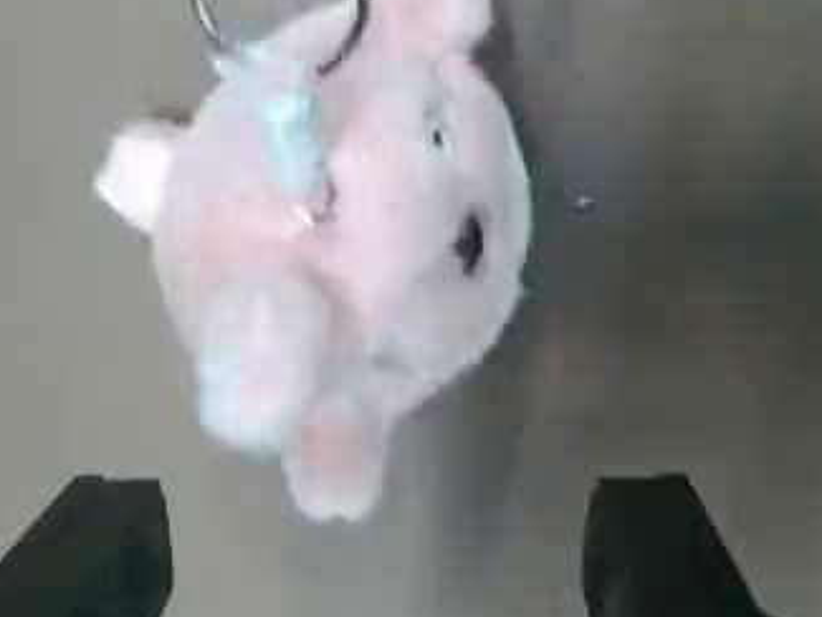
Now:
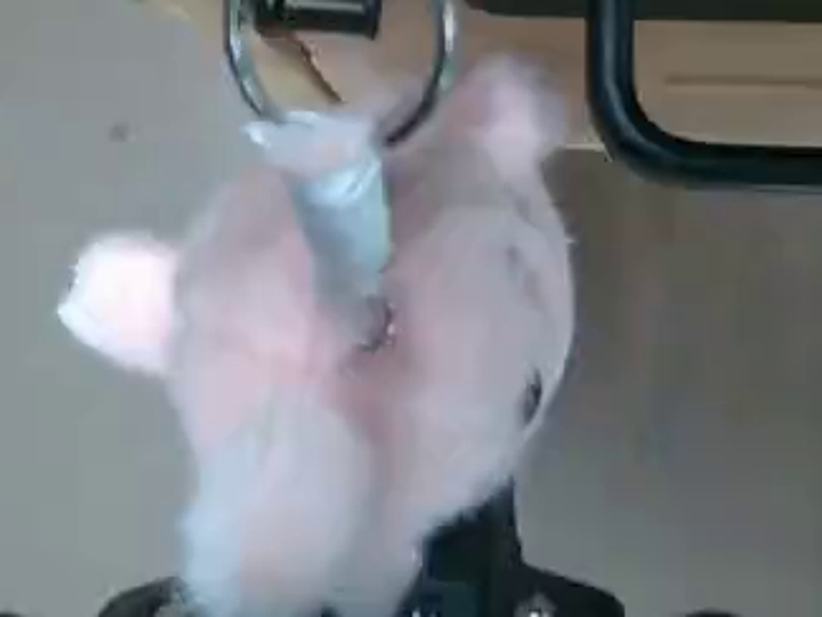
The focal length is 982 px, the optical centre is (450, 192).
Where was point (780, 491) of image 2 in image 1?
out of view
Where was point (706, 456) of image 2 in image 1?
out of view
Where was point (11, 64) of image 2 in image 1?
out of view
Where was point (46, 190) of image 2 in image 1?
out of view
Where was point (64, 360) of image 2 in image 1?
out of view
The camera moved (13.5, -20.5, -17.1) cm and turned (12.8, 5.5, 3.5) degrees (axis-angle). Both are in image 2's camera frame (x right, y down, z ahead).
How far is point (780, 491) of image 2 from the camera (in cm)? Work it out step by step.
Same point in image 1: out of view, so can't triangulate
Depth ≈ 39.7 cm
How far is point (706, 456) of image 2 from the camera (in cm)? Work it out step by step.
Same point in image 1: out of view, so can't triangulate
Depth ≈ 39.9 cm
